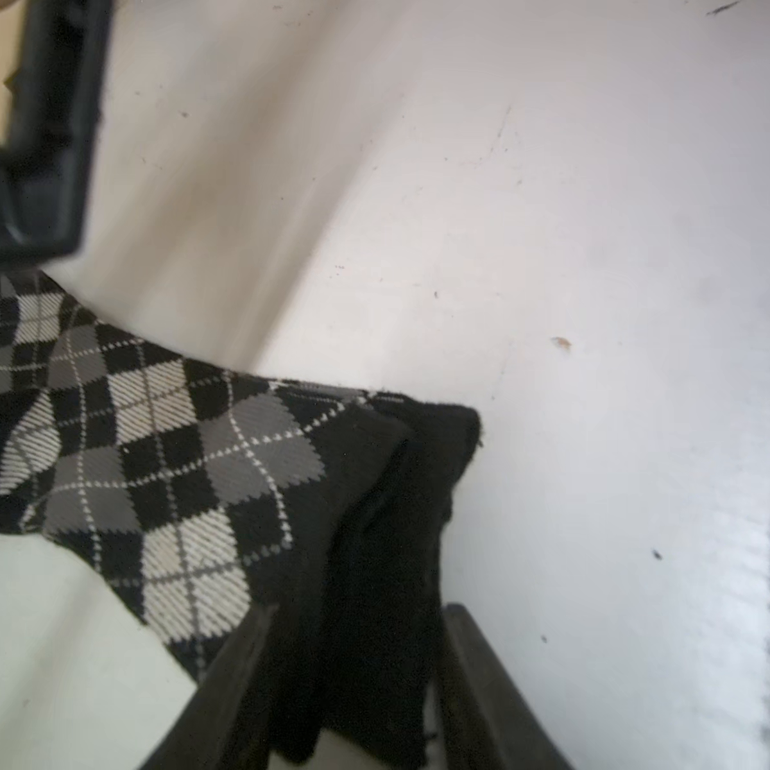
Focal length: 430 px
Operator: how far left or right do the fingers have to go to be in line with the sock seen at (106, 434)
In cm, please. No need to be exact. Return JSON. Count left as positive.
Robot: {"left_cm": 10}
Operator: Would moving the gripper 6 centimeters in its pointing direction leave it still before the sock seen at (106, 434)? Return JSON.
Robot: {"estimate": true}
